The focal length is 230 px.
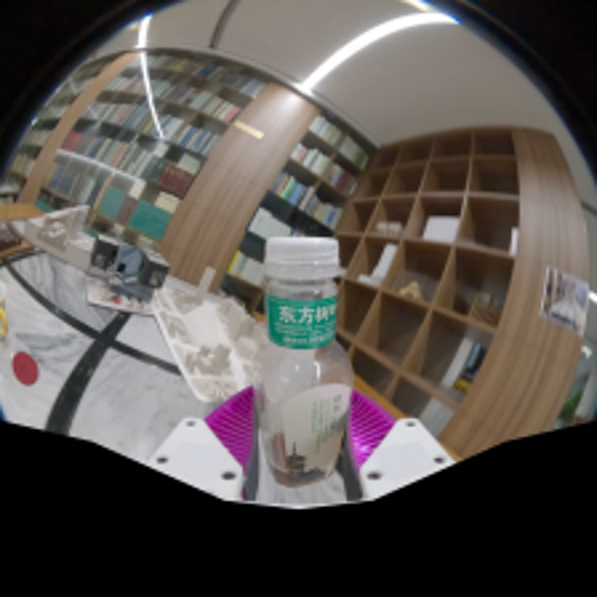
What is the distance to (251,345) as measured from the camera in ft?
2.902

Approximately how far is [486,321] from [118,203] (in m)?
3.468

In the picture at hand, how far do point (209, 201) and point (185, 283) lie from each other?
1044 mm

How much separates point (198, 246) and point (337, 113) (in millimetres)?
2344

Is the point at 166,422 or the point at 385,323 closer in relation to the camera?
the point at 166,422

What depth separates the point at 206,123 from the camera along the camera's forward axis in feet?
6.356

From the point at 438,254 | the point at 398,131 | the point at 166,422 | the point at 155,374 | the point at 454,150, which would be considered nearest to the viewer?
the point at 166,422

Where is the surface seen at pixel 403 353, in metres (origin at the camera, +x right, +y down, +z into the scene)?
(0.966, 0.509, 1.956)

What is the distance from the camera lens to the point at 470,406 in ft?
3.000

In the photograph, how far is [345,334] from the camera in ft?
6.705

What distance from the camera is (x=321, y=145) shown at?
8.123ft

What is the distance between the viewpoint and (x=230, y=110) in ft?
5.987

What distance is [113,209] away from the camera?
64.84 inches

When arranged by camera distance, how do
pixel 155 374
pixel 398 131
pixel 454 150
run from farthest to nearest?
pixel 398 131
pixel 454 150
pixel 155 374

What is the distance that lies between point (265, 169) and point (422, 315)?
210.4cm

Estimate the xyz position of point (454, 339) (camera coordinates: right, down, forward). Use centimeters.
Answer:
(141.1, 38.1, 174.5)

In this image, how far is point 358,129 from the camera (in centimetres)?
239.5

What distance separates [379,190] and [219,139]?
2.043m

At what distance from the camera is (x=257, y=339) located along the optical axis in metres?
1.008

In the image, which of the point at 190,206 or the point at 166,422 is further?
the point at 190,206

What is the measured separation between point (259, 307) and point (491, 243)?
2629 millimetres

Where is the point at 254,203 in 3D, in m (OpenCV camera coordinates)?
(-0.460, -0.975, 2.256)

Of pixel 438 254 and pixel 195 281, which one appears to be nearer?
pixel 438 254
